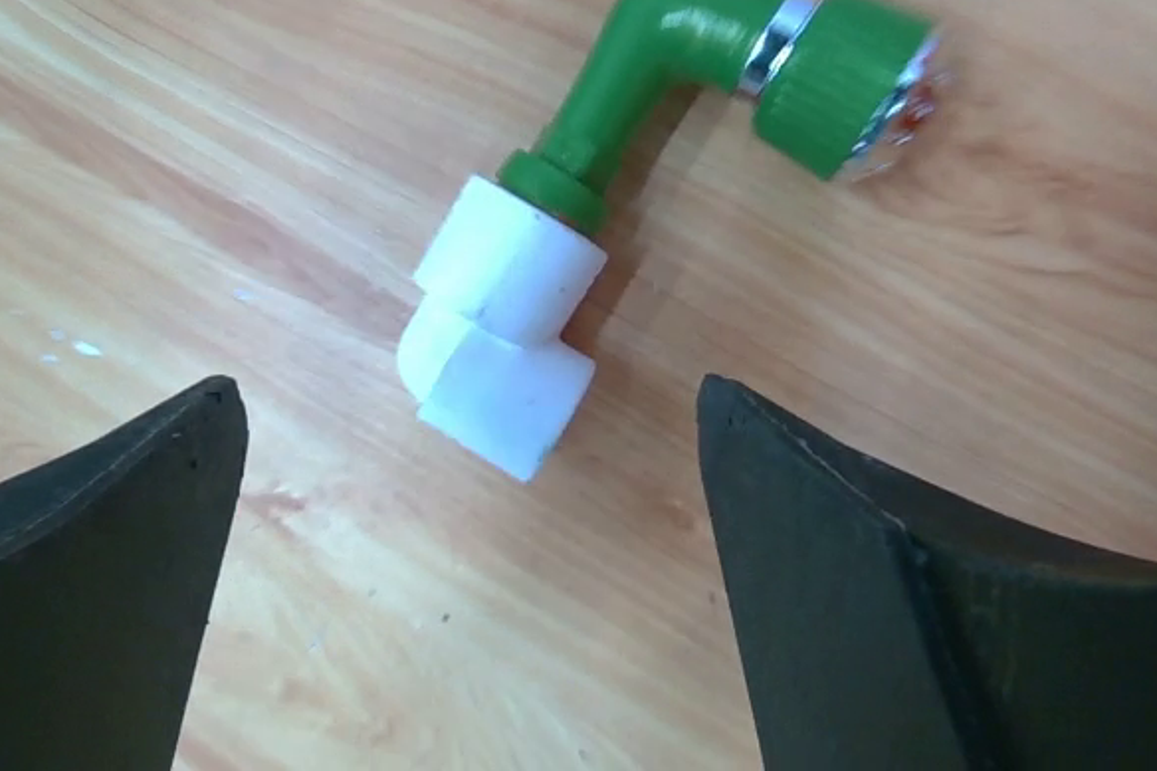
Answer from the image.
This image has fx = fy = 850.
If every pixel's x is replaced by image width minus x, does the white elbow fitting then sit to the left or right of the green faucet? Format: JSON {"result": "right"}
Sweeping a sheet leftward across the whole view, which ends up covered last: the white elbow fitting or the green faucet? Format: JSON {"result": "the white elbow fitting"}
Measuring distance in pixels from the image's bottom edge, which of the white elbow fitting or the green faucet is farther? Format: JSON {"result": "the green faucet"}
